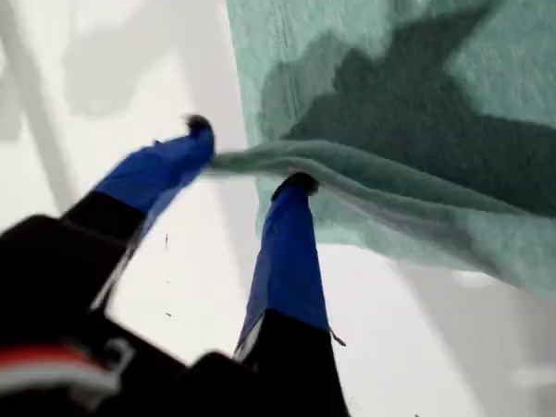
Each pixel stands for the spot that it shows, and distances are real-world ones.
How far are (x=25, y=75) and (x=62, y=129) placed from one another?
4.2 cm

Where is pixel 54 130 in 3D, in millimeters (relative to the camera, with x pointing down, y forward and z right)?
(-51, 298, -147)

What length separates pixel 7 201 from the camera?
35.9 centimetres

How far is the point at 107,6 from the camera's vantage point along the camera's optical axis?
236mm

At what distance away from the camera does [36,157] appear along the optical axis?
317 mm

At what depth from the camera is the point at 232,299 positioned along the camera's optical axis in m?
0.231

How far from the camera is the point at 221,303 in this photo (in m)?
0.236

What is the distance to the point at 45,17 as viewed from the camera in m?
0.263

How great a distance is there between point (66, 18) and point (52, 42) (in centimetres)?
2.2

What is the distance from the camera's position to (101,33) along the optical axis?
0.808ft

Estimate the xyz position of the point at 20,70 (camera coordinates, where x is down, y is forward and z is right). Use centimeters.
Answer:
(-8.9, 29.3, -16.5)

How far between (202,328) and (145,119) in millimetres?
119

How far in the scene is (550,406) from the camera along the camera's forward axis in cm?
15.6

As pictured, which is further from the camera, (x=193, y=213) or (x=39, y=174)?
(x=39, y=174)

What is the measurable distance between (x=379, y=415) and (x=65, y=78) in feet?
0.825

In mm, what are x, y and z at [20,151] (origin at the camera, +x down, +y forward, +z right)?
(-41, 324, -184)

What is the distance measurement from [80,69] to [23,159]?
103 millimetres

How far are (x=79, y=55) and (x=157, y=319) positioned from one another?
160 mm

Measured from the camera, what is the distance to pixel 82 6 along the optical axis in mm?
244

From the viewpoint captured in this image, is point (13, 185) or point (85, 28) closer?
point (85, 28)

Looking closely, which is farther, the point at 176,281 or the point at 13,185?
the point at 13,185
